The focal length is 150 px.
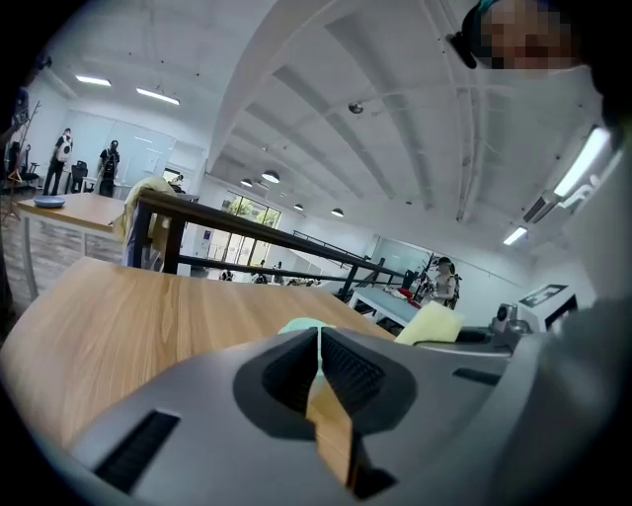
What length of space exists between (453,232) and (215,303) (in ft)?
19.453

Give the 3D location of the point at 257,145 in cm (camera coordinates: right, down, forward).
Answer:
(-183.7, -339.0, 389.8)

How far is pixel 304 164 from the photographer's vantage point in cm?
459.4

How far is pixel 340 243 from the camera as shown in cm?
636.1

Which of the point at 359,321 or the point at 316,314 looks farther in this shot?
the point at 359,321

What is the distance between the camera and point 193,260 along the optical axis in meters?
0.549

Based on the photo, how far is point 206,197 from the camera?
487.2 centimetres

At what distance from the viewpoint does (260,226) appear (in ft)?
2.302

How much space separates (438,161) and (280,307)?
3926 millimetres

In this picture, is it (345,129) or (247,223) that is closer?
(247,223)

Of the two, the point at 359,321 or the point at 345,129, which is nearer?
the point at 359,321

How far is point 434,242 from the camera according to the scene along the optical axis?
420.3 centimetres

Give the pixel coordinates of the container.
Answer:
[305,322]

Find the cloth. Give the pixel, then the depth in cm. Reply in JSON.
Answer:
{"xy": [430, 322], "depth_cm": 13.0}

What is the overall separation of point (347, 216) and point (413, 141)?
4.045m

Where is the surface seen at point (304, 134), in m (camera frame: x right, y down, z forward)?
(-0.287, -3.067, 3.239)

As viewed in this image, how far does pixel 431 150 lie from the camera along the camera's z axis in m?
2.191

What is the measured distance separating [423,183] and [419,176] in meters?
0.373

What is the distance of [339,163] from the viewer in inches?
161.51
